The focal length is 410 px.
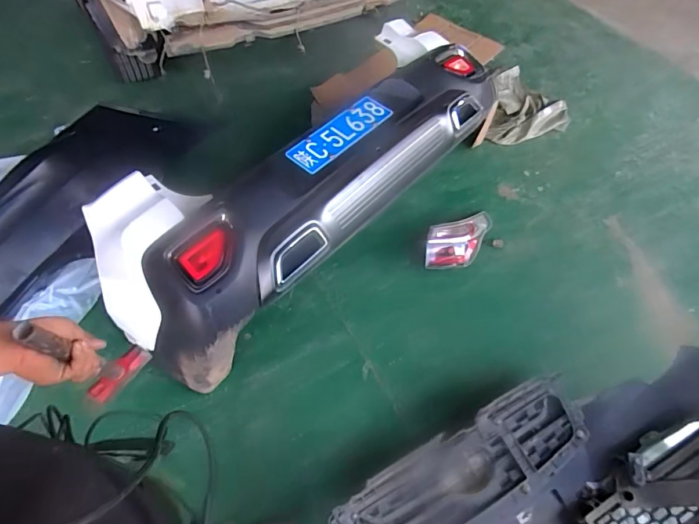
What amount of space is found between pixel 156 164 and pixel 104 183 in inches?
8.99

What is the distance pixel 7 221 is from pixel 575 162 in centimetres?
239.3

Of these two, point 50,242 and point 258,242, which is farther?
point 50,242

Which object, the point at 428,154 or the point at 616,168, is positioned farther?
the point at 616,168

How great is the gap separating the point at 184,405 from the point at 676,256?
6.453 ft

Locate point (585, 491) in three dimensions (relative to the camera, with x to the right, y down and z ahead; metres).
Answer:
(0.698, 0.680, 1.236)

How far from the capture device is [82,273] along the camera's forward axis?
156.5cm

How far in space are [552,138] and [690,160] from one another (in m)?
0.664

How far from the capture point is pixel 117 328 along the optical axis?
4.780ft

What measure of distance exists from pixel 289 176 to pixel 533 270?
1.032 meters

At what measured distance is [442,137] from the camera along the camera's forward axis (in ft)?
4.928

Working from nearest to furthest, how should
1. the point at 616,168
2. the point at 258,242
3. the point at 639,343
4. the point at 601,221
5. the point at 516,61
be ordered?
the point at 258,242 < the point at 639,343 < the point at 601,221 < the point at 616,168 < the point at 516,61

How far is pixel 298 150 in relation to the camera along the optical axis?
4.571ft

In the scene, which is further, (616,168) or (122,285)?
(616,168)

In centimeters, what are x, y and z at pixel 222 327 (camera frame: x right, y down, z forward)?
(-36.5, 18.8, 118.6)

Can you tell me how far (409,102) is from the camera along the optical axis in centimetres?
154.6

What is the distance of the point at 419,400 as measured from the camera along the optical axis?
1394mm

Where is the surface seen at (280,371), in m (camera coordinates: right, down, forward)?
(-0.236, 0.375, 1.428)

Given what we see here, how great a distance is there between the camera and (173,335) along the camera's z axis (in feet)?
4.004

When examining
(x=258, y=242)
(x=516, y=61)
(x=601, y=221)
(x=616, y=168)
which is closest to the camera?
(x=258, y=242)

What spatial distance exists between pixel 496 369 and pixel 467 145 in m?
1.092

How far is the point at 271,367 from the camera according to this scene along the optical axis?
4.697 ft

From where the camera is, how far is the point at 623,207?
1827 mm
